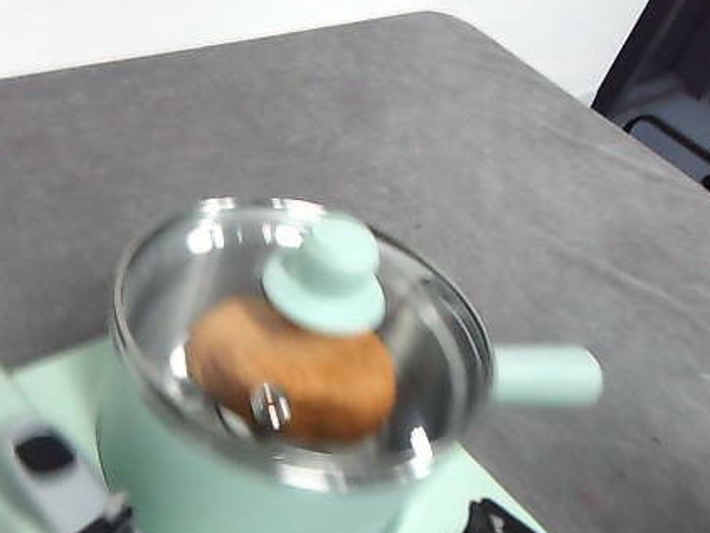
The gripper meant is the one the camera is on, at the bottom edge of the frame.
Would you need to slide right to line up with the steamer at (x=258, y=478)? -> No.
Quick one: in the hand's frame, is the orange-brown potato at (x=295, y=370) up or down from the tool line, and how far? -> 0.045m down.
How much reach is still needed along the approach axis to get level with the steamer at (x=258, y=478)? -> 0.127m.
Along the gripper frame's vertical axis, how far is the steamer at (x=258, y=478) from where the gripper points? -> 0.066m down.
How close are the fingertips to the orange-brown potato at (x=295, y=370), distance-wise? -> 0.181m.
